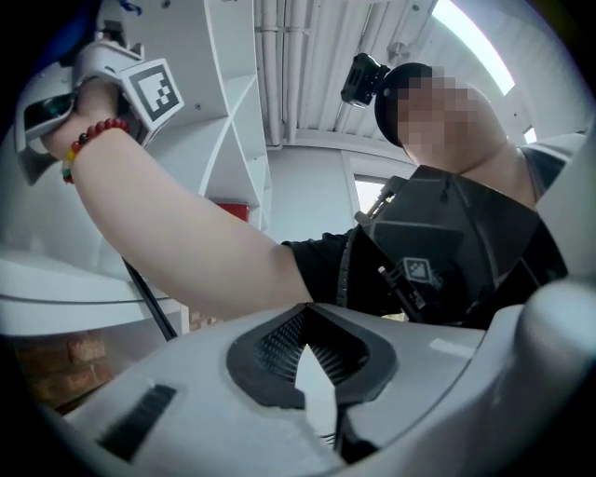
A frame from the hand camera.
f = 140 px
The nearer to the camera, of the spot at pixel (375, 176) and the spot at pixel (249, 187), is the spot at pixel (249, 187).
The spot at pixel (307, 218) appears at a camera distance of 1.3 metres.
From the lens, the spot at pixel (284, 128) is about 1.3 metres away.
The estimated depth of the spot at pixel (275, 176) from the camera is 1.4 metres.
